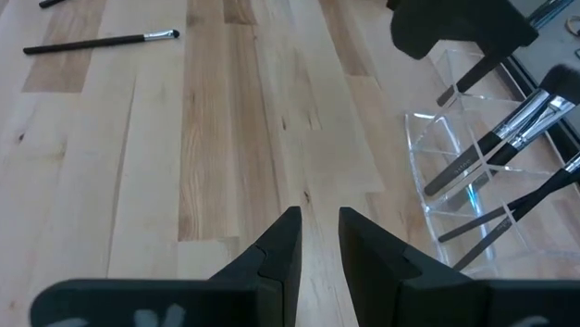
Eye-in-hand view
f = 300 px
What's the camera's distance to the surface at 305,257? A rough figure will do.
around 22 cm
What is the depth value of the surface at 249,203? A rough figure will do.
around 24 cm
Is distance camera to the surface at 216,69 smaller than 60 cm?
yes
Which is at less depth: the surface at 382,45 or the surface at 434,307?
the surface at 434,307
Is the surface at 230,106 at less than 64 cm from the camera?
yes
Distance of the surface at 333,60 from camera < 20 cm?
no
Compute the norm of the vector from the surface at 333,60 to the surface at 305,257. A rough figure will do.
around 23 cm
